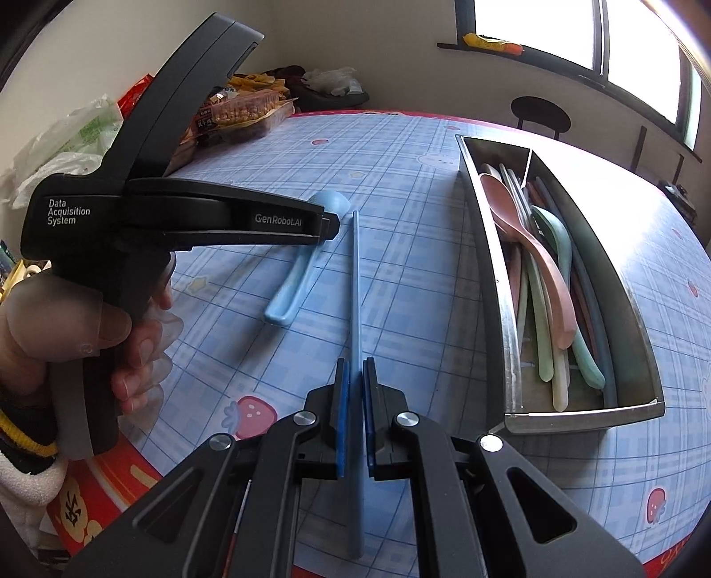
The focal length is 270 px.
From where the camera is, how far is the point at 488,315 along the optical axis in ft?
0.441

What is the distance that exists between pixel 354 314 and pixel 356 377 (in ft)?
0.133

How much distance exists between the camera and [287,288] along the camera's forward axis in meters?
0.166

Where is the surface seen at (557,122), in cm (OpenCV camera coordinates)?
(75.4, -64.6, 64.2)

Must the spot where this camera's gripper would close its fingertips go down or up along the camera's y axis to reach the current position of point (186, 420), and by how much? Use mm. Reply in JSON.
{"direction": "down", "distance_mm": 33}

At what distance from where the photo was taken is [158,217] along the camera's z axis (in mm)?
65

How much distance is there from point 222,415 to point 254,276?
99 mm

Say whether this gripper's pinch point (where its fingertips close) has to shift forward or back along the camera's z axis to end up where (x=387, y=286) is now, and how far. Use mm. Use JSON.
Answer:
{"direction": "forward", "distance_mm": 38}

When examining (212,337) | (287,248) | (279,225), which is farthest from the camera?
(287,248)

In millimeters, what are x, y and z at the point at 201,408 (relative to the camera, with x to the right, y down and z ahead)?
(-83, 62, 124)

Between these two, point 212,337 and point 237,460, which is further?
point 212,337

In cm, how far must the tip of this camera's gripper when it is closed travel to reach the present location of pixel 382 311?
4.1

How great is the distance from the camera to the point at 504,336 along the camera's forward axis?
0.091 metres

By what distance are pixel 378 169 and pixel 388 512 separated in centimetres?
29.6

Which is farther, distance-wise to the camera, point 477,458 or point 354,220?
point 354,220

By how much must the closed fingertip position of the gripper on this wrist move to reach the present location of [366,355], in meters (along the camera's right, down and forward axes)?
(0.006, -0.006, 0.010)

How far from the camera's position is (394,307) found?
0.156 metres

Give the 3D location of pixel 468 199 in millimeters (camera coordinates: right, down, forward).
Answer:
(101, -86, 217)

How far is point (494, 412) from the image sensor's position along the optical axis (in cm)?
9.7

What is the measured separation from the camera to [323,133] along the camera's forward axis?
15.34 inches

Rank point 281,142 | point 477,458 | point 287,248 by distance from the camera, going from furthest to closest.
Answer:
point 281,142, point 287,248, point 477,458

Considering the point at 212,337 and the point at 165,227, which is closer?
the point at 165,227

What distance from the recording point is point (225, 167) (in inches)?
13.77

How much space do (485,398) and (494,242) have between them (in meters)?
0.078

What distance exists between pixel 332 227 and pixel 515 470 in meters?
0.169

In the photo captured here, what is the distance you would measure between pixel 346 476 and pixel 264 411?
0.052 metres

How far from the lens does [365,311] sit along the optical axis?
6.18 inches
